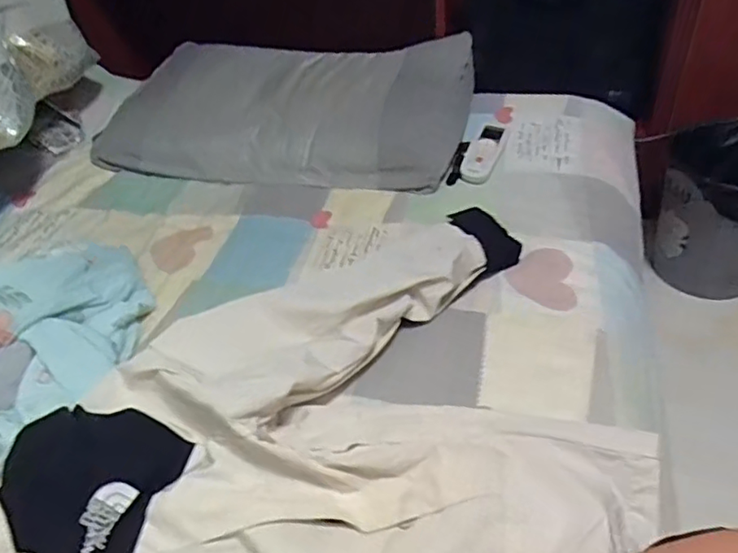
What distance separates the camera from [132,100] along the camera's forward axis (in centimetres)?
122.9

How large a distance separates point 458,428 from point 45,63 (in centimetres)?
101.5

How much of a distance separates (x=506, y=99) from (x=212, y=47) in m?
0.650

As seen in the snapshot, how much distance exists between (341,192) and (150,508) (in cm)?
61.0

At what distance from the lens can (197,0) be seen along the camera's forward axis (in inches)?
48.70

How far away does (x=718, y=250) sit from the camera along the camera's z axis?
41.60 inches

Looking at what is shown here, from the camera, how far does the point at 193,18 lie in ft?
4.231

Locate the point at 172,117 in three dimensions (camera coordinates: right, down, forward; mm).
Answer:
(-389, -315, 1159)

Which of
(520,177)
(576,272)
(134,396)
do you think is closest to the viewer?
(134,396)

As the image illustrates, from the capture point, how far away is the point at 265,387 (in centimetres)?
60.0

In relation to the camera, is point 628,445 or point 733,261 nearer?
point 628,445

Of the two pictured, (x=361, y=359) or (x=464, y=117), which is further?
(x=464, y=117)

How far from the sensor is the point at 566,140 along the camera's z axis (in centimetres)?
101.9

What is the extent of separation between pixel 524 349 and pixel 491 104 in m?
0.604

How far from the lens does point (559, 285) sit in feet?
2.580

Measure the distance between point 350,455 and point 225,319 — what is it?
0.235m

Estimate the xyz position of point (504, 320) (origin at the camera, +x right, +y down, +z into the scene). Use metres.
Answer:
(0.170, 0.055, 0.735)

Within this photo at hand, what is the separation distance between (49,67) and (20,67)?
5.1cm

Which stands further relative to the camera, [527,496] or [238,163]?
[238,163]

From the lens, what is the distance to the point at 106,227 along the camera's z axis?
40.84 inches

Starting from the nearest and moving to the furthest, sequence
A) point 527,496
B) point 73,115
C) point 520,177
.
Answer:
point 527,496 → point 520,177 → point 73,115

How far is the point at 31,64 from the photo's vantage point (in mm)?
1075

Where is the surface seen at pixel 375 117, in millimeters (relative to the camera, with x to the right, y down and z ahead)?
(12, -295, 1087)
